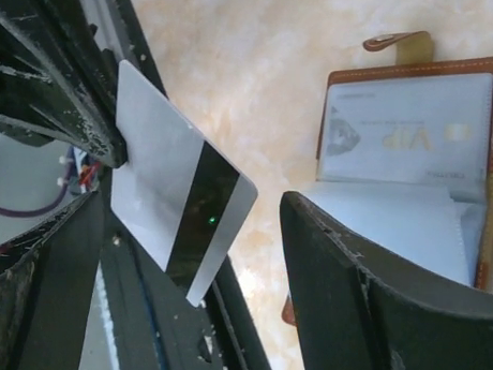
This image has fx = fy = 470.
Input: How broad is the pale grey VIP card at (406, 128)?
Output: About 57 mm
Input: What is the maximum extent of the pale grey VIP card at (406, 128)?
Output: About 91 mm
